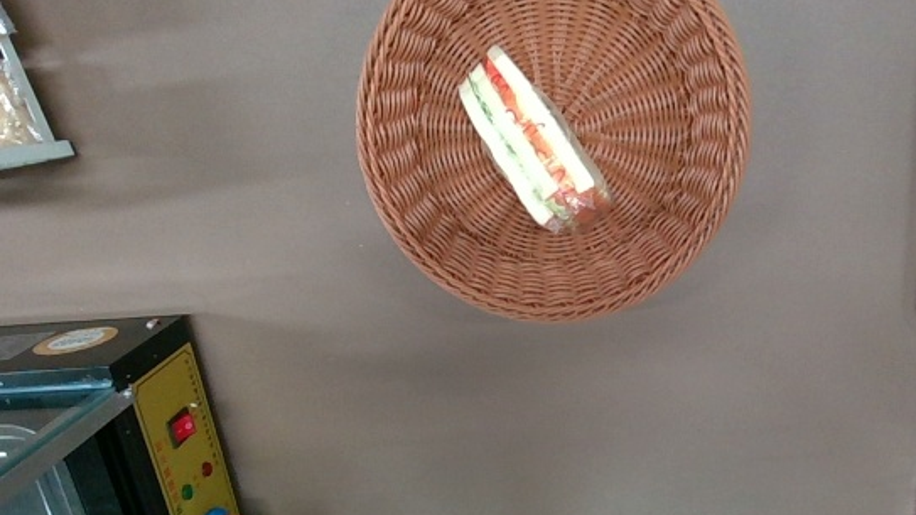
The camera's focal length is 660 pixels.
> Need depth of the sandwich from the camera.
[A] 44.8cm
[B] 67.9cm
A
> Need depth of the yellow panel from the camera.
[A] 55.0cm
[B] 13.0cm
[C] 6.3cm
[D] 26.7cm
A
> Need depth of the round reddish-brown wicker basket from the camera.
[A] 11.3cm
[B] 53.7cm
[C] 5.2cm
[D] 24.6cm
B
> Quick check: width of the sandwich?
[A] 5.4cm
[B] 2.2cm
[C] 1.4cm
[D] 3.4cm
A
> how far is the yellow panel at pixel (x=171, y=456) from the round reddish-brown wicker basket at pixel (x=424, y=169) in real life
[A] 120.4cm
[B] 62.3cm
[C] 16.7cm
[D] 32.3cm
D
